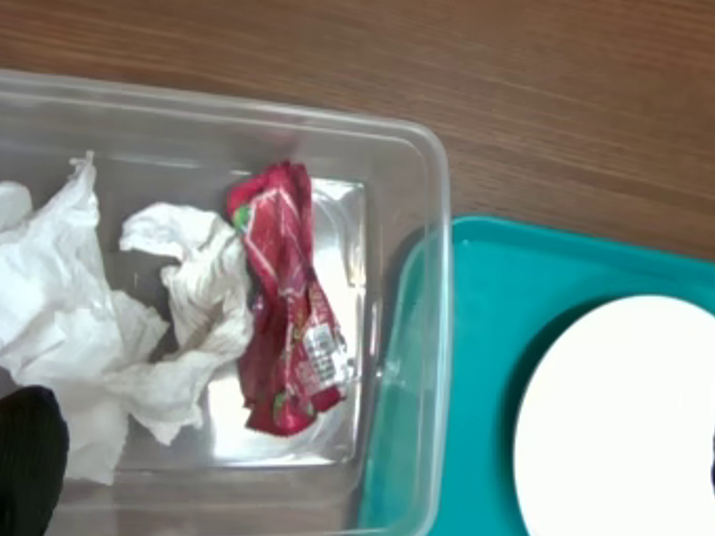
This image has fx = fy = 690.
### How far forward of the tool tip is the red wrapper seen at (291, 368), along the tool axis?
Roughly 19.6 centimetres.

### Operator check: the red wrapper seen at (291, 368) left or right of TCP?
Left.

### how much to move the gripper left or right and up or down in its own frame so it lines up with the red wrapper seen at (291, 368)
5.2 centimetres to the left, 16.1 centimetres down.

